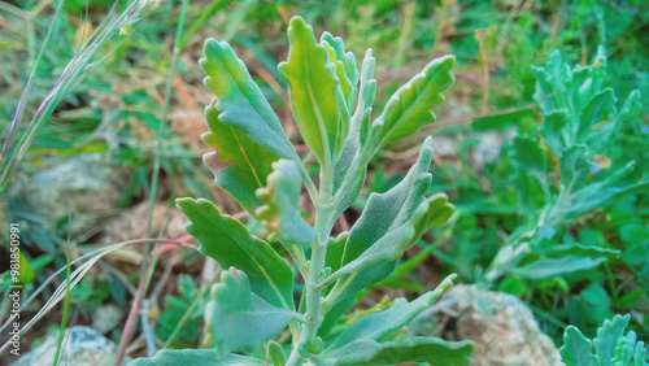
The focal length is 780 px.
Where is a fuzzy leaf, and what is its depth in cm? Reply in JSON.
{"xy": [356, 140], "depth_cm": 22.6}
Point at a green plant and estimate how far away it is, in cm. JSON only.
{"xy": [566, 170], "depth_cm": 30.6}
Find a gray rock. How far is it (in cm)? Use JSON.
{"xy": [74, 191], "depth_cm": 36.7}
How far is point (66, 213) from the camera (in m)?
0.359
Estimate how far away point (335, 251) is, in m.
0.236
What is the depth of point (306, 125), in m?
0.210
